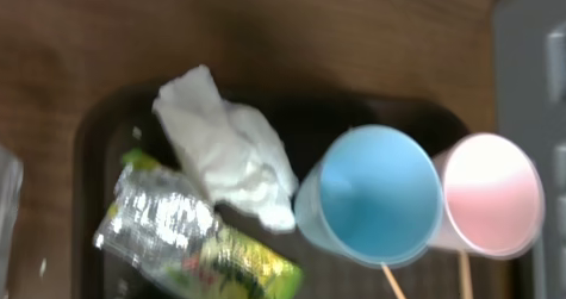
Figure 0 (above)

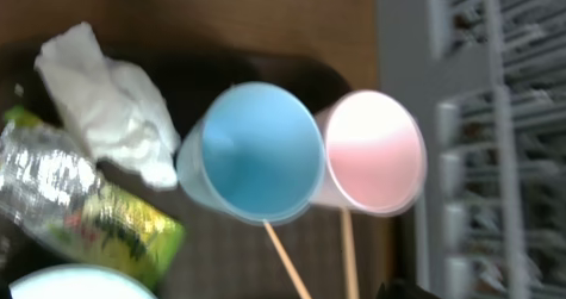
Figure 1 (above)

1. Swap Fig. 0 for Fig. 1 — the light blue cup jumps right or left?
left
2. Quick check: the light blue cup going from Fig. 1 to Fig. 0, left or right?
right
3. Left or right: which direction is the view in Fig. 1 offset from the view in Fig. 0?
right
